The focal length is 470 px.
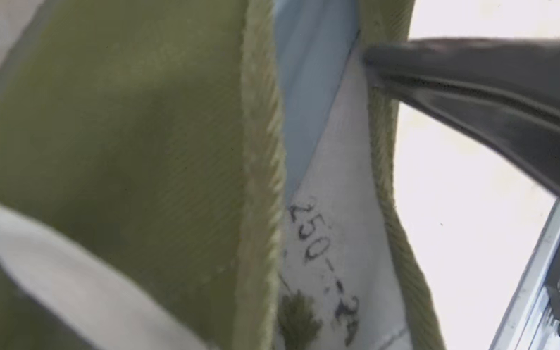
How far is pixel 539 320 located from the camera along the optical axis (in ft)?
1.376

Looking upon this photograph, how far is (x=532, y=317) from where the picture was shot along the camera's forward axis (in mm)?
405

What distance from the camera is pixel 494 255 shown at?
0.334 meters

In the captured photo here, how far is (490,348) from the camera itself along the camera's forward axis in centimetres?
36.6

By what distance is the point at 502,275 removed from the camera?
13.88 inches
